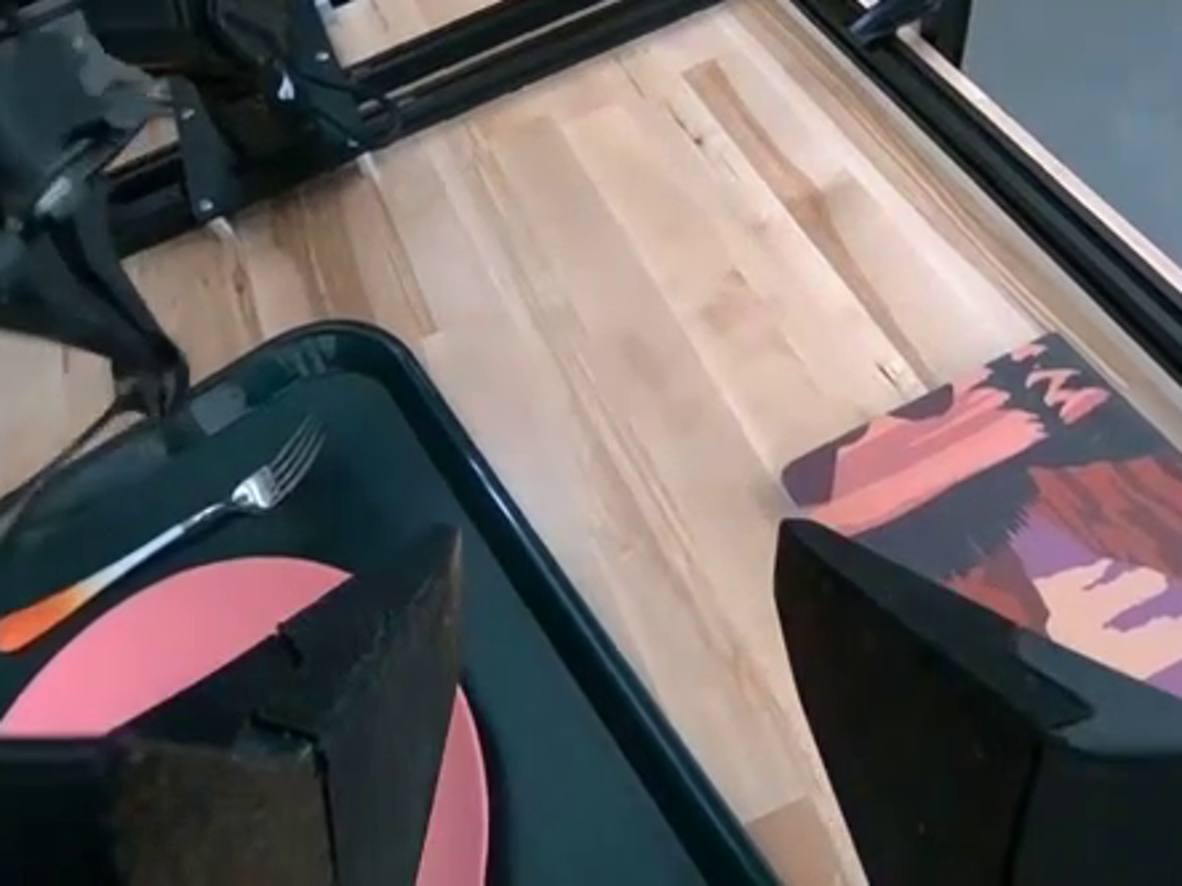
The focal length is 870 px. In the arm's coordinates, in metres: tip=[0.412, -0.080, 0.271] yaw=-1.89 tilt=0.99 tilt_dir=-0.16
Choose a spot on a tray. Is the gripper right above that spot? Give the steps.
Tray: at (612, 815)
Spot straight below the gripper: (732, 854)
Offset right in the image ≈ -0.047 m
Offset up in the image ≈ 0.017 m
Image right, in the arm's axes = (cos(yaw), sin(yaw)) = (cos(-1.89), sin(-1.89)) = (-0.314, -0.949)
Image up, in the arm's axes = (-sin(yaw), cos(yaw)) = (0.949, -0.314)
Move = offset right * image right + offset up * image up = -0.047 * (-0.314, -0.949) + 0.017 * (0.949, -0.314) = (0.031, 0.039) m
Target = tip + move = (0.412, -0.080) + (0.031, 0.039) = (0.443, -0.041) m
Distance to move = sqrt(0.031^2 + 0.039^2) = 0.050 m
Lined up (within 0.02 m)? 0.050 >= 0.02, so no
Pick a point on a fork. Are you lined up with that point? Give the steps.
Fork: at (260, 489)
Spot straight below the gripper: (732, 854)
Offset right in the image ≈ -0.228 m
Offset up in the image ≈ 0.181 m
Image right, in the arm's axes = (cos(yaw), sin(yaw)) = (cos(-1.89), sin(-1.89)) = (-0.314, -0.949)
Image up, in the arm's axes = (-sin(yaw), cos(yaw)) = (0.949, -0.314)
Move = offset right * image right + offset up * image up = -0.228 * (-0.314, -0.949) + 0.181 * (0.949, -0.314) = (0.243, 0.160) m
Target = tip + move = (0.412, -0.080) + (0.243, 0.160) = (0.655, 0.080) m
Distance to move = sqrt(0.243^2 + 0.160^2) = 0.291 m
Lined up (within 0.02 m)? 0.291 >= 0.02, so no
